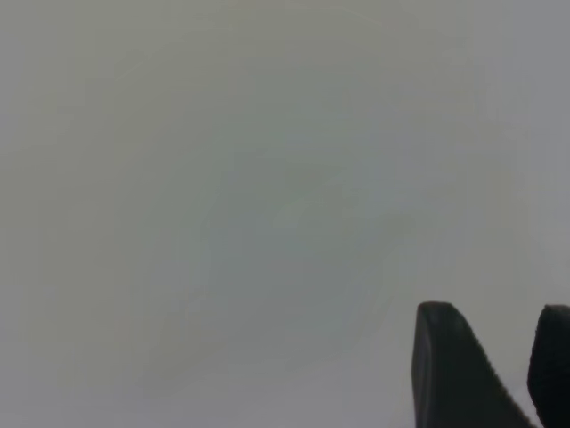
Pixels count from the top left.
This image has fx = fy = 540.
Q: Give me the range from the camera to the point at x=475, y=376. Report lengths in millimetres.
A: 94 mm
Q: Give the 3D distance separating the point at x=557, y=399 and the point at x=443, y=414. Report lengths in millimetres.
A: 51 mm
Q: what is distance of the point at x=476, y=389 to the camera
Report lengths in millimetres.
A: 90 mm
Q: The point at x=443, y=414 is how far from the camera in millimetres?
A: 82 mm
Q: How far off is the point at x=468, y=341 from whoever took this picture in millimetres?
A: 109 mm
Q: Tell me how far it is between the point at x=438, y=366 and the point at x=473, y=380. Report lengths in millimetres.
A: 7 mm
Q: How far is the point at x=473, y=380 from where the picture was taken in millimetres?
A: 92 mm
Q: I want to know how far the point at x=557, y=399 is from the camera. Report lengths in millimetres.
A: 118 mm
